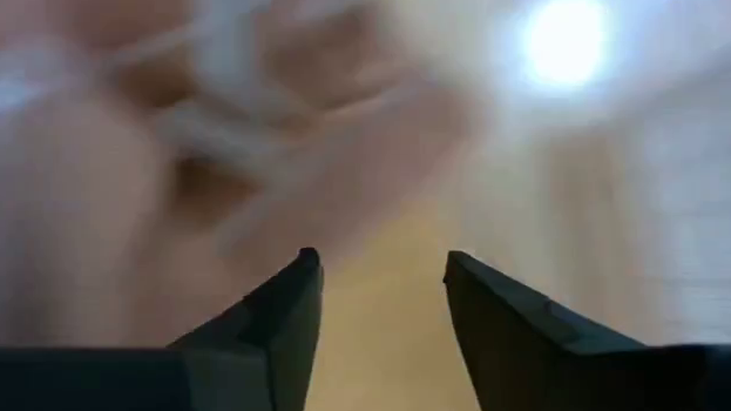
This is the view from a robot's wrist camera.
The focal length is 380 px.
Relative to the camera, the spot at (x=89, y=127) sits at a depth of 0.16 m.
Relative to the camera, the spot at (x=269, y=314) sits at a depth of 0.07 m.
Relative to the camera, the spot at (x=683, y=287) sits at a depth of 0.23 m.
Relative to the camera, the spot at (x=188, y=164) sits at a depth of 0.17 m.
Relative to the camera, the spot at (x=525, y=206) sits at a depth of 0.23 m.
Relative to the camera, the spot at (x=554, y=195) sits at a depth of 0.24 m.
